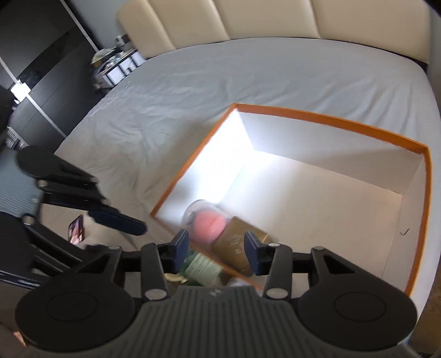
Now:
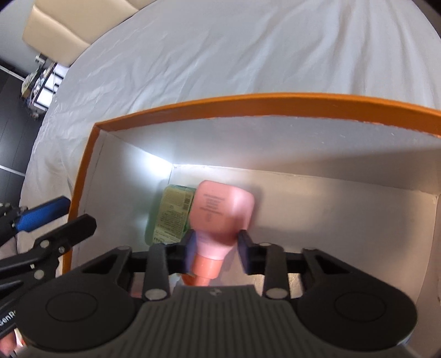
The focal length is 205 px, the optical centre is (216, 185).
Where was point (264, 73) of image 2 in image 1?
hidden
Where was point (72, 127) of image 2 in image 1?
[152, 108]
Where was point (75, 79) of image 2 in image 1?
[157, 72]
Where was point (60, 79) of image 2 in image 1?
[134, 66]
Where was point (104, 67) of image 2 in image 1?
[194, 73]
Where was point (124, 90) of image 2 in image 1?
[217, 97]
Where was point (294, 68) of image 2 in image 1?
hidden
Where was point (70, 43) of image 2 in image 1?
[158, 39]
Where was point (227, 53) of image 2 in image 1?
[303, 100]
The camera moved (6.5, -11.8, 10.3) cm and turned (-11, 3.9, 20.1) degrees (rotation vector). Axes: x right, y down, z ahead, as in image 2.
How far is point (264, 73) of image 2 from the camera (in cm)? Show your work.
In image 1: hidden, so can't triangulate
Depth by eye ≈ 22.5 cm
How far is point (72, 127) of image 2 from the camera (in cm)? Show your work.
In image 1: (152, 108)
Lens distortion: too large to triangulate
Depth by eye ≈ 49.3 cm
